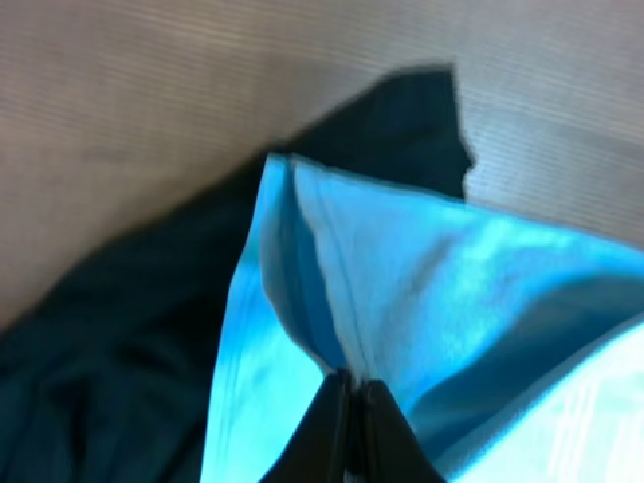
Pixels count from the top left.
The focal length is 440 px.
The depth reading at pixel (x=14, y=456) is two hundred ninety-seven millimetres.
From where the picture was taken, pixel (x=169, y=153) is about two hundred eighty-seven millimetres away.
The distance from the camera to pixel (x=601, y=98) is two hundred seventy millimetres.
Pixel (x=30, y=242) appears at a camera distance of two hundred ninety-nine millimetres.
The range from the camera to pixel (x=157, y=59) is two hundred seventy-eight millimetres.
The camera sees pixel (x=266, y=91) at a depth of two hundred seventy-nine millimetres.
